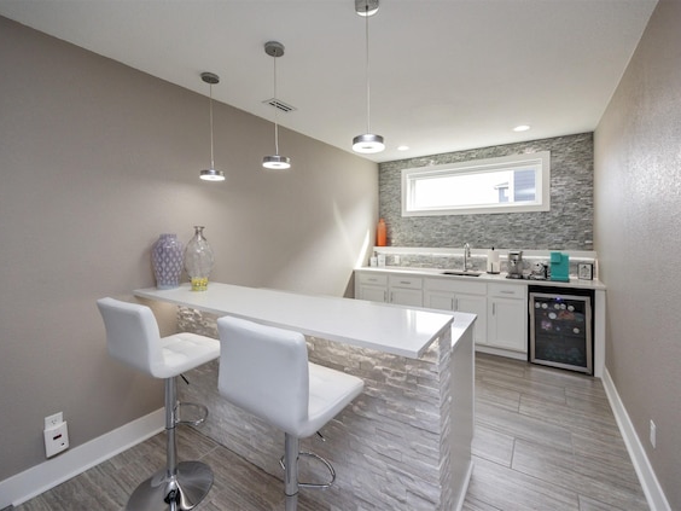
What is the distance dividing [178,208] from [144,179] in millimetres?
298

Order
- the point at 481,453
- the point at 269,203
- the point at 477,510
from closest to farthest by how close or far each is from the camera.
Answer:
the point at 477,510, the point at 481,453, the point at 269,203

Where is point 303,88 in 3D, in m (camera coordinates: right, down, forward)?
(-0.28, -1.29, 2.51)

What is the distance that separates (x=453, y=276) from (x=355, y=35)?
2.73m

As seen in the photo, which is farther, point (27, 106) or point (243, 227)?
point (243, 227)

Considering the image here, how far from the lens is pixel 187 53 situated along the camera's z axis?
81.2 inches

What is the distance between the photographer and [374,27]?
1.75m

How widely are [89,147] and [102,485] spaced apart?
199cm

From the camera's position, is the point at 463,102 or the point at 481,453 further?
the point at 463,102

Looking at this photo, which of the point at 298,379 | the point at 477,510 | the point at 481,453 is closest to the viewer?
the point at 298,379

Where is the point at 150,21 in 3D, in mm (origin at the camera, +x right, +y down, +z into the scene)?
(-1009, -1248, 1762)

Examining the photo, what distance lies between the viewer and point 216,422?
2.21 metres

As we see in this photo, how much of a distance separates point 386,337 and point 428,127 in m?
2.75

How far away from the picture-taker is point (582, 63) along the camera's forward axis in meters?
2.07

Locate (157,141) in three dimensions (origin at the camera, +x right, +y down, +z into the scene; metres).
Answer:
(-1.32, -0.82, 2.39)

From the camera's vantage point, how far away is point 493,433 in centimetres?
222

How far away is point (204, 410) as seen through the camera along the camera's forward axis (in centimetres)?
221

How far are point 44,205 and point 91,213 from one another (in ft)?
0.72

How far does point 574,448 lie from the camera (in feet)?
6.69

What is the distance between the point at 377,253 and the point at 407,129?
2046 millimetres

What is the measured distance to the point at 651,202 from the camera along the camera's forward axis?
5.33 ft

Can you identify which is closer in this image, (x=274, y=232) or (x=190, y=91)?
(x=190, y=91)

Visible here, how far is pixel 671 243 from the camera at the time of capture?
4.53ft
